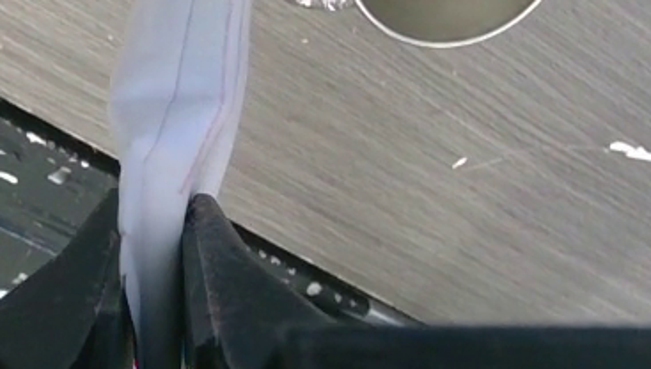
- How much is the distance from pixel [284, 84] to pixel [621, 274]?
[A] 11.6 centimeters
[B] 23.8 centimeters
- [B] 23.8 centimeters
- What's the depth to pixel [646, 313]?
[A] 80.9 centimeters
[B] 51.0 centimeters
[C] 128.3 centimeters
[D] 32.2 centimeters
- [B] 51.0 centimeters
- What's farther from the viewpoint: pixel [621, 274] or pixel [284, 84]?
[A] pixel [284, 84]
[B] pixel [621, 274]
- [B] pixel [621, 274]
